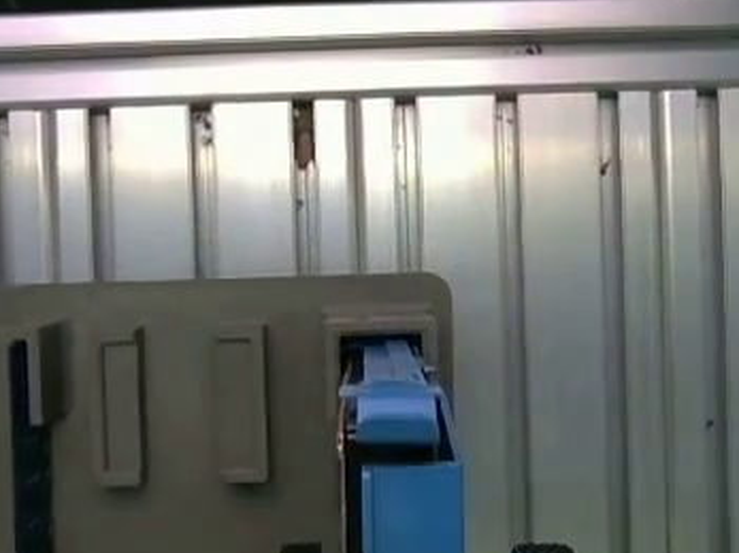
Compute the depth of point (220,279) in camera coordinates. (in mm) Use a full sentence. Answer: Point (220,279) has a depth from the camera of 322 millimetres.
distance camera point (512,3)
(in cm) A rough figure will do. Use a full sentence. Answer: From where the picture was taken, point (512,3) is about 33 centimetres away.
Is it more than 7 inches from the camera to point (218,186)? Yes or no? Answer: Yes.
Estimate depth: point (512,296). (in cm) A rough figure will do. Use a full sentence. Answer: Along the camera's viewing axis, point (512,296) is 33 centimetres out.
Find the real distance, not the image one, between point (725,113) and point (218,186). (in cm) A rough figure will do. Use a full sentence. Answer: The distance from point (725,113) to point (218,186) is 20 centimetres.
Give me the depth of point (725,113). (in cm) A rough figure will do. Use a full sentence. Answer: Relative to the camera, point (725,113) sits at a depth of 33 centimetres.
